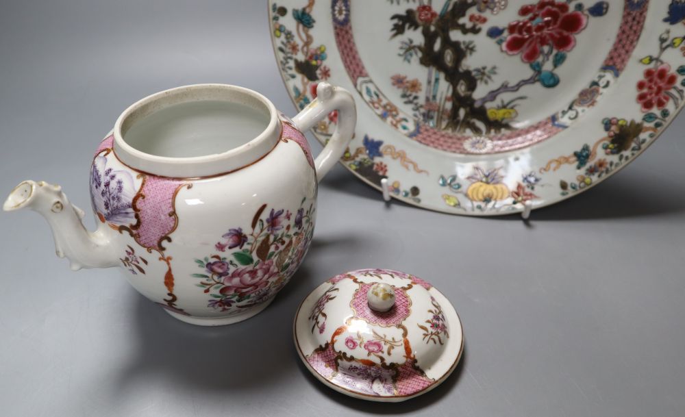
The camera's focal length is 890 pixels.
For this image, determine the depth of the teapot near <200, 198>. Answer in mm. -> 480
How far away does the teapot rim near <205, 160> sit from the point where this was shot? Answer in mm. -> 481
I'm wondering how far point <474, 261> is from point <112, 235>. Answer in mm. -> 251
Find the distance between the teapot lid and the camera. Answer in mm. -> 507
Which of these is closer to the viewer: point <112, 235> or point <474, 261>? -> point <112, 235>
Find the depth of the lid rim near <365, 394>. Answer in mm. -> 504
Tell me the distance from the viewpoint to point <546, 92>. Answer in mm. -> 660
